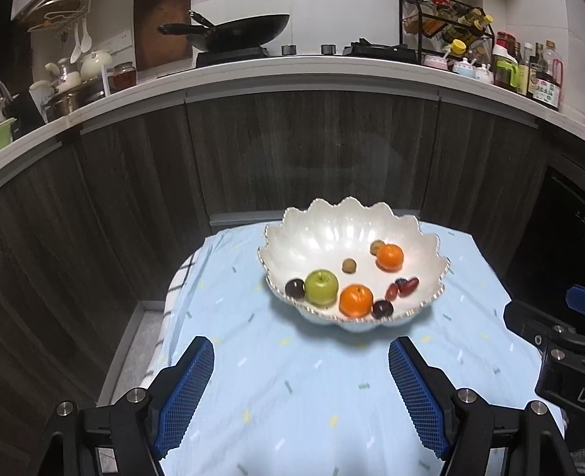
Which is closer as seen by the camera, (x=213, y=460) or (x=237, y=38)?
(x=213, y=460)

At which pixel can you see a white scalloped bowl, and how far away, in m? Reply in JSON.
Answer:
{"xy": [327, 232], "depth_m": 0.503}

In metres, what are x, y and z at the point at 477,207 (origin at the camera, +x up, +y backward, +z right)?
(0.104, -0.685, 0.545)

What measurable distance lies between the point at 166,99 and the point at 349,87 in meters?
0.415

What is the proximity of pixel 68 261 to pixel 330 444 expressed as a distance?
30.01 inches

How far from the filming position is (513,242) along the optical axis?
71.4 cm

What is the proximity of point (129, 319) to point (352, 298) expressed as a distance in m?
0.881

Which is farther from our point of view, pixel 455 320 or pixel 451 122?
pixel 451 122

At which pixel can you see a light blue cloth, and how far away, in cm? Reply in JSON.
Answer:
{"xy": [305, 411], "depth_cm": 26.1}

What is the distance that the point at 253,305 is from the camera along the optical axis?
395 mm

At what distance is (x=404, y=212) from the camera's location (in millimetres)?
715

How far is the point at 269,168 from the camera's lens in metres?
0.657

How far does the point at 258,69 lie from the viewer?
0.500 meters

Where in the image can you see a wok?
(237,32)

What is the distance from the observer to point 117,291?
806 millimetres

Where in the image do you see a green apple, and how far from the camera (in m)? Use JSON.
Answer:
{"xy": [321, 286], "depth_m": 0.367}

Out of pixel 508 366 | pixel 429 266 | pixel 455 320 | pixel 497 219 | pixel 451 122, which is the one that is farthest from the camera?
pixel 497 219

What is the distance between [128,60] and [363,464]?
1.458 meters

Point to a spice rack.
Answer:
(444, 20)

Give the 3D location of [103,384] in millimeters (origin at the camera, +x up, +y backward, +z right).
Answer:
(-444, -635, -613)

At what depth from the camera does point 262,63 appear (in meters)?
0.491

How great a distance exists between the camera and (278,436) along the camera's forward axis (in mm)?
238
